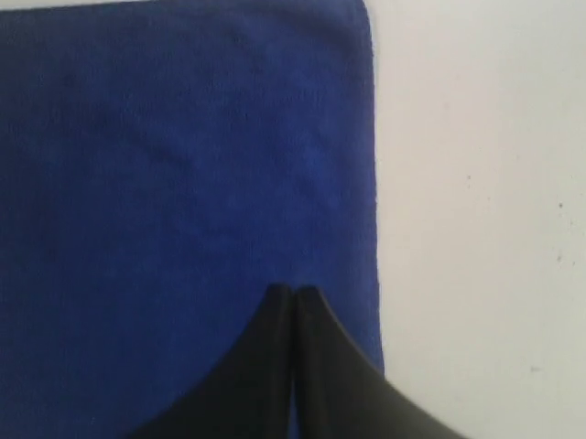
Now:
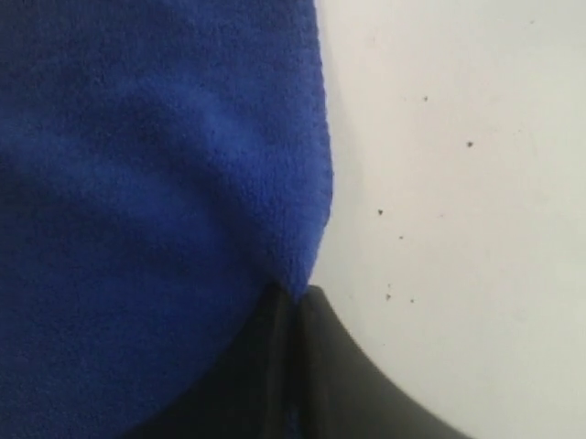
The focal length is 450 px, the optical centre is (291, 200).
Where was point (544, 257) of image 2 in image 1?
out of view
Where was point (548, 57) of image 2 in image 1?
out of view
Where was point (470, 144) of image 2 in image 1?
out of view
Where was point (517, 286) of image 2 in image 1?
out of view
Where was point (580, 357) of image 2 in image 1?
out of view
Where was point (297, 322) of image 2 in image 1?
on the gripper
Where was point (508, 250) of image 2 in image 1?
out of view
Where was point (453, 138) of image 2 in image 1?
out of view
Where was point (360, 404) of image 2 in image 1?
on the gripper
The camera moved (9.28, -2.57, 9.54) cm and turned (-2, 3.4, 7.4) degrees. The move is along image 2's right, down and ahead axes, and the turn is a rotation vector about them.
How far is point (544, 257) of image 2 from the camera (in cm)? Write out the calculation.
Match in image 1: out of view, so can't triangulate
Depth by eye ≈ 15.4 cm
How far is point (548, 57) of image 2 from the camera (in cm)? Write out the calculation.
Match in image 1: out of view, so can't triangulate
Depth by eye ≈ 15.0 cm
